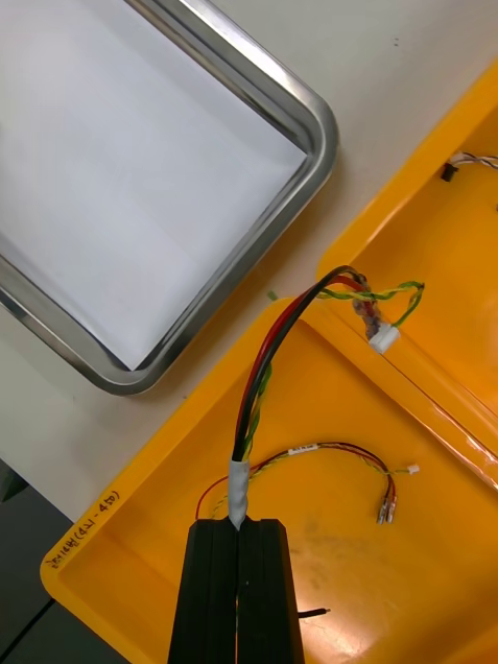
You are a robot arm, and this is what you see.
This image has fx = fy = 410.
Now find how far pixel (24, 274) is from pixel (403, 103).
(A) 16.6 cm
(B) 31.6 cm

B

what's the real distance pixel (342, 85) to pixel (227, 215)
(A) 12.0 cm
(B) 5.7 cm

A

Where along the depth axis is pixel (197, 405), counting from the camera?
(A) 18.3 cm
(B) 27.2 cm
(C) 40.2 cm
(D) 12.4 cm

B

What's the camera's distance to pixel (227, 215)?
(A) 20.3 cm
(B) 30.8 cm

B

